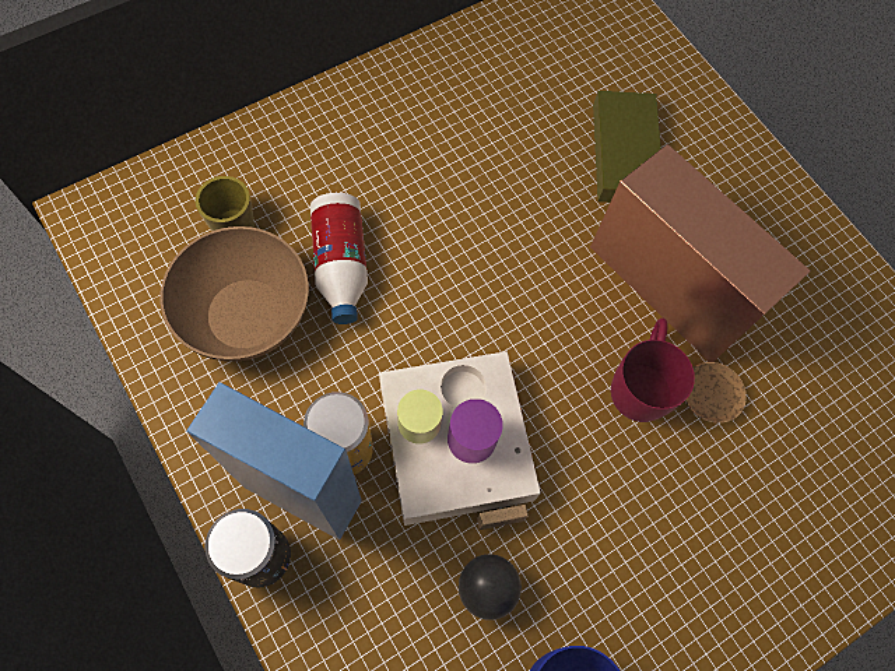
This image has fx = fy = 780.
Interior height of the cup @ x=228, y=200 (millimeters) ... 63
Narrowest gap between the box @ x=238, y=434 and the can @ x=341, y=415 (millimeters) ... 9
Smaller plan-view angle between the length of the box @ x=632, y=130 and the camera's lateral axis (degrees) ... 88
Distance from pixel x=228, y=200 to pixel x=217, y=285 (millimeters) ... 113
